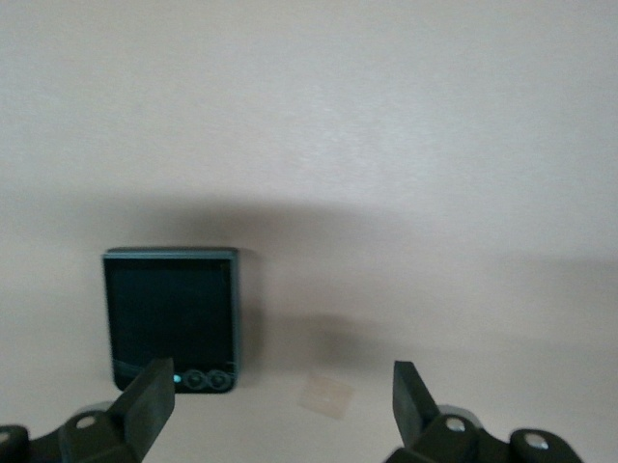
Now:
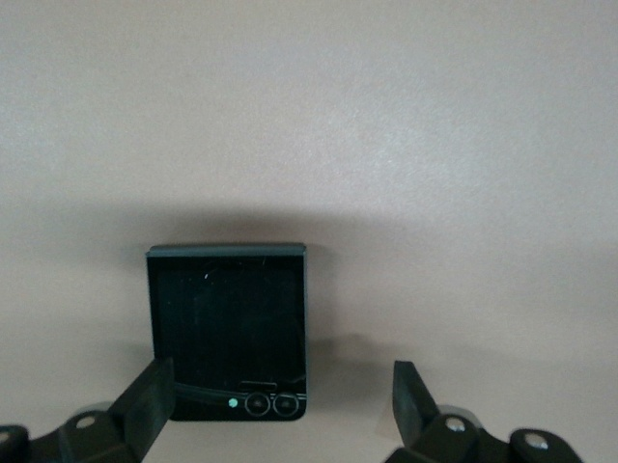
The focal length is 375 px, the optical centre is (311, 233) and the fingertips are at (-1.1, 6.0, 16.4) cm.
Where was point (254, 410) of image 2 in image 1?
[191, 384]
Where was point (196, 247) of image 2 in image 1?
[146, 250]
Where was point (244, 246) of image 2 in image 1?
[183, 250]
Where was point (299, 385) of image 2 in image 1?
[228, 364]
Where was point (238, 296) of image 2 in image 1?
[175, 291]
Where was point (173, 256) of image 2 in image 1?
[126, 258]
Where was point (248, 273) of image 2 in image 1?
[186, 273]
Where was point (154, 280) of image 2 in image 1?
[109, 277]
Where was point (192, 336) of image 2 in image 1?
[141, 323]
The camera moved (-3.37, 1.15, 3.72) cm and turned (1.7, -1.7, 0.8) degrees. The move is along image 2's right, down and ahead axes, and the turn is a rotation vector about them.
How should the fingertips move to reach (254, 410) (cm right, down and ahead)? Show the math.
Same point in image 1: (191, 384)
Lens distortion: small
Corrected for the turn = (191, 384) rotated by (-1.7, 1.7, -0.8) degrees = (204, 397)
Disparity in x = 204 - 254 = -50 px
Pixels from centre = 204 - 311 = -107 px
Depth = (focal length * move right - pixels from centre * move ahead) / disparity = (375 * (-3.37) - (-107) * 3.72) / (-50) = (-1263.75 - (-398.04)) / (-50) = -865.71 / (-50) = 17.3 cm
Right of the camera = (x - centre x) * depth / focal length = (254 - 311) * 17.3 / 375 = -2.6 cm
Down from the camera = (y - centre y) * depth / focal length = (410 - 233) * 17.3 / 375 = 8.2 cm
Offset = (right, down, depth) - fingertips = (-2.6, 8.2, 17.3) - (-1.1, 6.0, 16.4) = (-1.5, 2.2, 0.9) cm
Would closing now pinch that exact spot? no
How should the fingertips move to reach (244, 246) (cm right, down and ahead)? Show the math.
Same point in image 1: (183, 250)
Lens distortion: small
Corrected for the turn = (183, 250) rotated by (-1.7, 1.7, -0.8) degrees = (195, 263)
Disparity in x = 195 - 244 = -49 px
Pixels from centre = 195 - 311 = -116 px
Depth = (focal length * move right - pixels from centre * move ahead) / disparity = (375 * (-3.37) - (-116) * 3.72) / (-49) = (-1263.75 - (-431.52)) / (-49) = -832.23 / (-49) = 17.0 cm
Right of the camera = (x - centre x) * depth / focal length = (244 - 311) * 17.0 / 375 = -3.0 cm
Down from the camera = (y - centre y) * depth / focal length = (246 - 233) * 17.0 / 375 = 0.6 cm
Offset = (right, down, depth) - fingertips = (-3.0, 0.6, 17.0) - (-1.1, 6.0, 16.4) = (-1.9, -5.4, 0.6) cm
Would closing now pinch that exact spot? no
